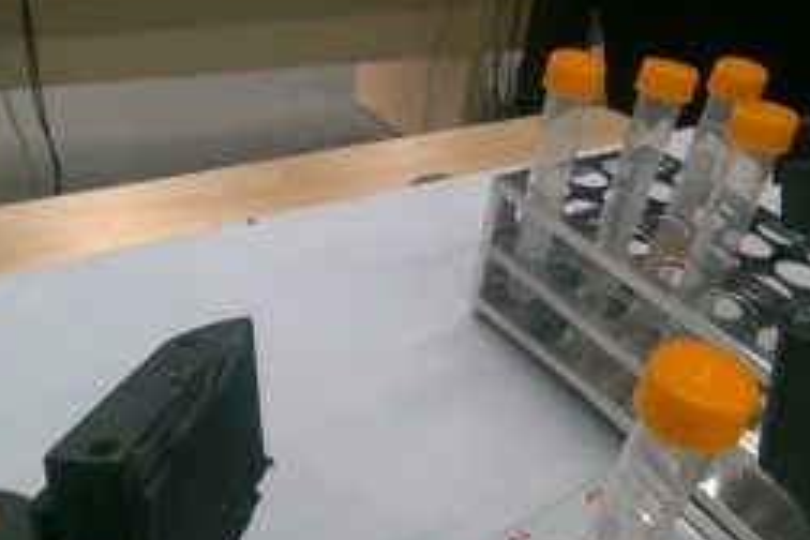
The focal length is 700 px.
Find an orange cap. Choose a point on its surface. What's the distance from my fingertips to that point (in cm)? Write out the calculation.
Where the fingertips would meet: at (502, 363), depth ≈ 11.2 cm
Orange cap: at (699, 393), depth ≈ 12.6 cm
Ahead = object depth - fingertip depth = 12.6 - 11.2 = 1.4 cm
Right of the fingertips ≈ 3.7 cm
Down from the fingertips ≈ 0.6 cm
Distance = √(ahead² + right² + down²) = √(1.4² + 3.7² + 0.6²) = 4.0 cm
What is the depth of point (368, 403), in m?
0.29
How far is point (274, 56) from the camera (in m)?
1.53
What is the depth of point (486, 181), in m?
0.46
